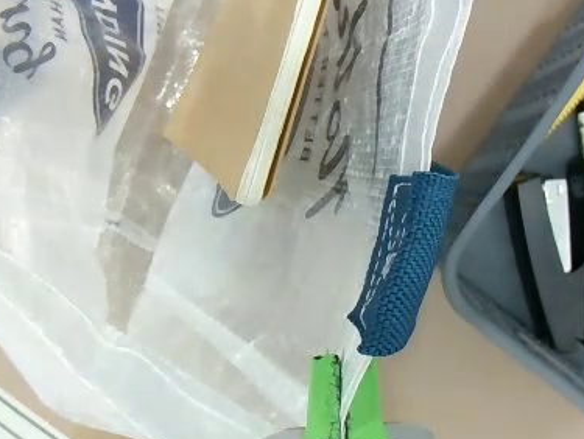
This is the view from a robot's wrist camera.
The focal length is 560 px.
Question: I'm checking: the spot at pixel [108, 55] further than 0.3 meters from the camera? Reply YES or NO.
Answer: YES.

